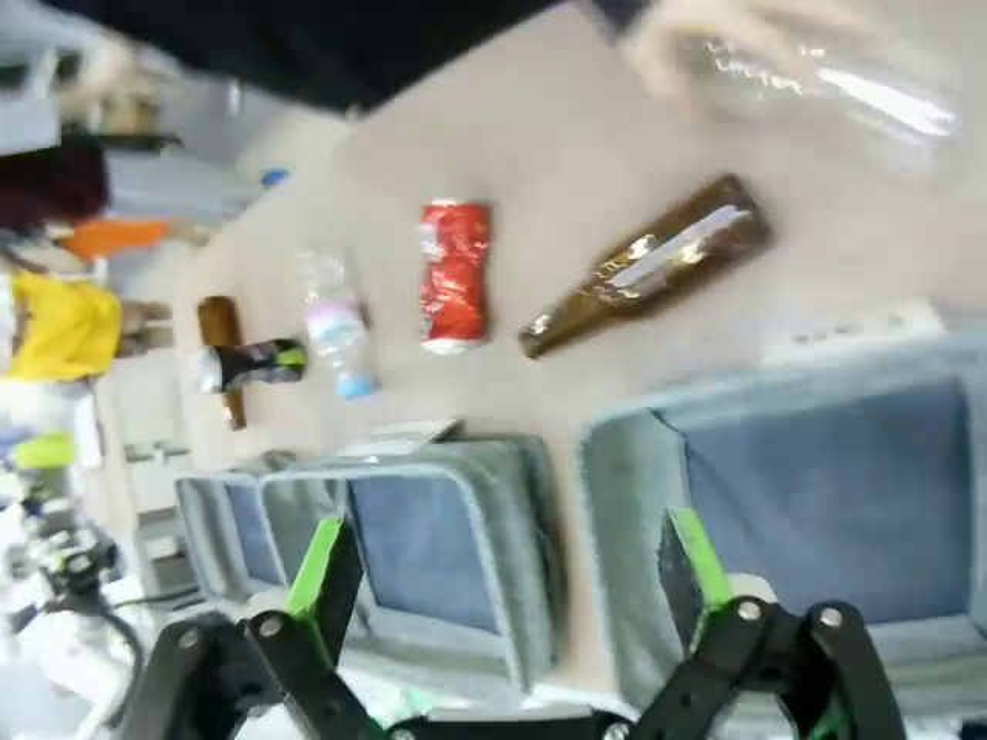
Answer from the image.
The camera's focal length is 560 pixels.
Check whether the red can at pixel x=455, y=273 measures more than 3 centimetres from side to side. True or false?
True.
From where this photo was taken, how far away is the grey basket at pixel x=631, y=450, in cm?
38 centimetres.
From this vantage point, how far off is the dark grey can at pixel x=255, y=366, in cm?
60 centimetres.
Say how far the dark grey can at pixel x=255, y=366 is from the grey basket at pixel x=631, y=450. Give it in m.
0.43 metres.
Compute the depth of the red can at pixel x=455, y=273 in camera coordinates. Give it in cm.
45 centimetres.
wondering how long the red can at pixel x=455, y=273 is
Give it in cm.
12 centimetres.
